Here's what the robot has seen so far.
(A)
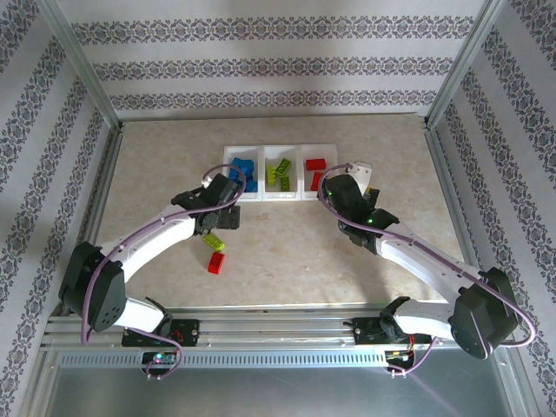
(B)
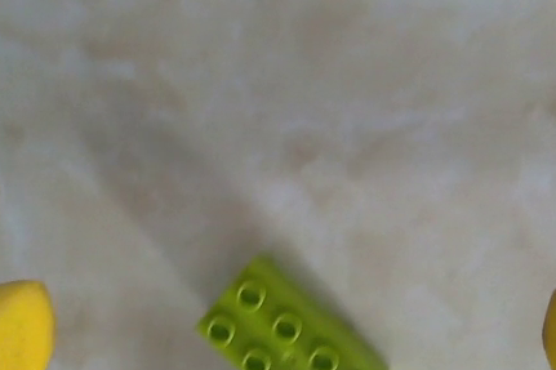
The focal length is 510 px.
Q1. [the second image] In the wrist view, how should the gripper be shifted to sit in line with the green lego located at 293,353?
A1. left by 0.2 cm and down by 7.4 cm

